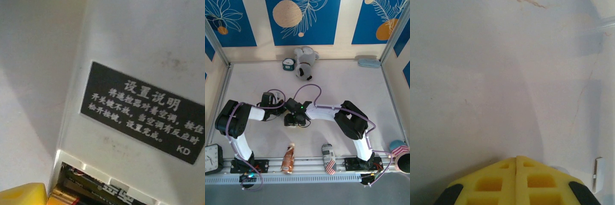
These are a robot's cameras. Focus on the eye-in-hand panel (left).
The move that takes the tool tip to the remote control at x=171, y=33, in its own frame, is 1.1 centimetres right, 6.2 centimetres up and 0.7 centimetres back.
